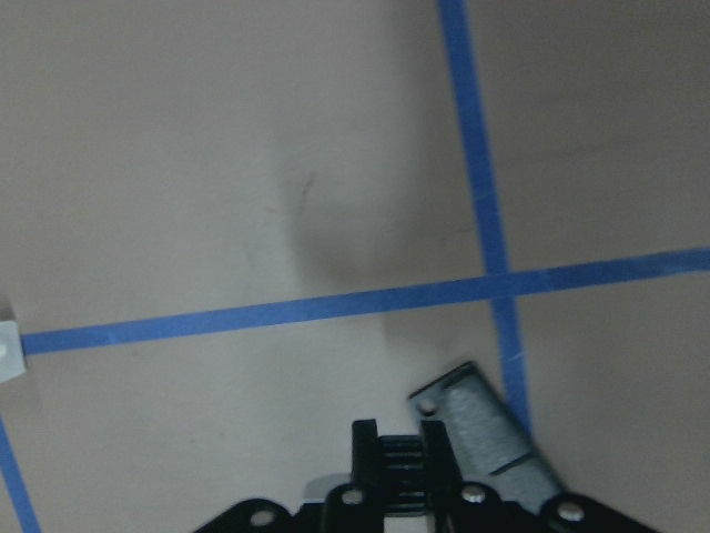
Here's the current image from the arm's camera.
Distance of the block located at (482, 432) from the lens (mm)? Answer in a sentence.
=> It's about 215 mm away.
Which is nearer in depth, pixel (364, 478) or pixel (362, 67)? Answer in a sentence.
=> Pretty sure it's pixel (364, 478).
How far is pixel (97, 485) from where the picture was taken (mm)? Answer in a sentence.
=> Pixel (97, 485) sits about 246 mm away.
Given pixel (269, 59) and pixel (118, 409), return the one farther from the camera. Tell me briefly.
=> Pixel (118, 409), by depth.
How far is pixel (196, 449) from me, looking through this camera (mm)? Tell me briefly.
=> Depth: 236 mm.
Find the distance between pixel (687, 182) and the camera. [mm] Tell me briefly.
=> About 198 mm from the camera.
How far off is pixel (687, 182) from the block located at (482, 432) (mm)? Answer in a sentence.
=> They're about 127 mm apart.
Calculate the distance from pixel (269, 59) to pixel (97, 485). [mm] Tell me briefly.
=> Around 210 mm.
